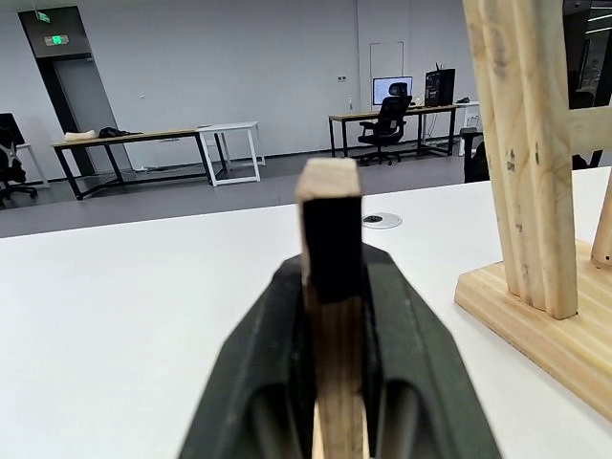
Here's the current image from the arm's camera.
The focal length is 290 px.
Which object has the greater depth, point (x=552, y=308) or point (x=506, y=28)? Answer: point (x=552, y=308)
Roughly how far is point (x=567, y=185) from point (x=531, y=437) in the actual scene, in meters? Answer: approx. 0.126 metres
Where along the depth axis is point (x=561, y=66), counting from the camera, in meters? Answer: approx. 0.128 metres
Point (x=549, y=218) is how far from the camera, in meters? Answer: approx. 0.152 metres
Find the distance between point (x=544, y=84) and the camera. [meters] Answer: approx. 0.129 metres
Give the depth of point (x=567, y=185) relative to the camera. [meters] Answer: approx. 0.146 metres
